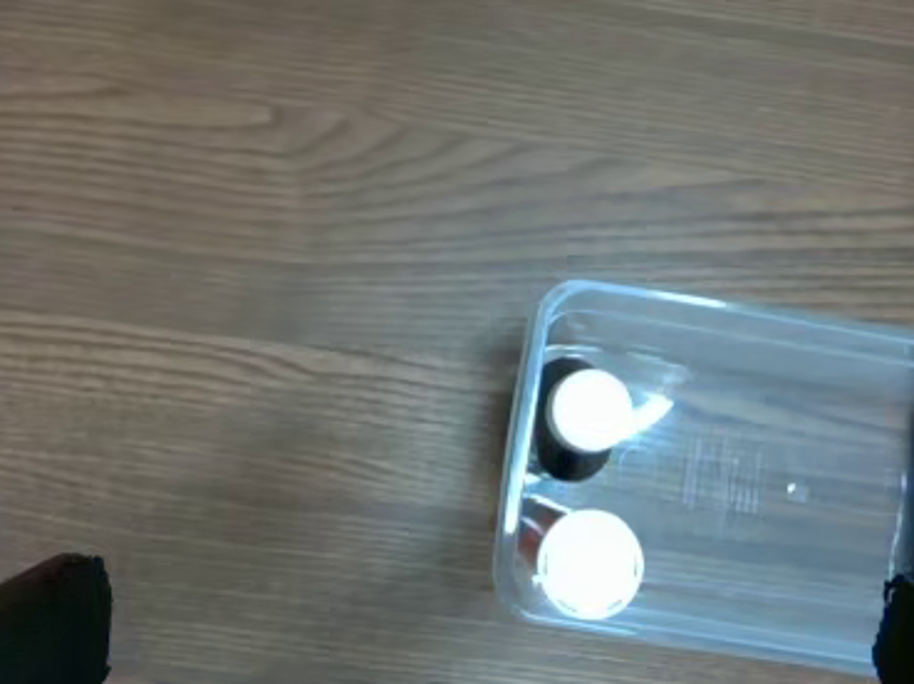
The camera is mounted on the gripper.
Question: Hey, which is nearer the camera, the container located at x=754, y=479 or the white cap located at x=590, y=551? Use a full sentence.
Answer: Between the container located at x=754, y=479 and the white cap located at x=590, y=551, the lens is nearest to the white cap.

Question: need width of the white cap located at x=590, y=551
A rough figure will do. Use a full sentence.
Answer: A grasp on the white cap located at x=590, y=551 requires a jaw opening of about 3 centimeters.

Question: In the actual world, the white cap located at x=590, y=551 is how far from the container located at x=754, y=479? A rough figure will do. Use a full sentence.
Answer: The real-world distance between the white cap located at x=590, y=551 and the container located at x=754, y=479 is approximately 19 centimeters.

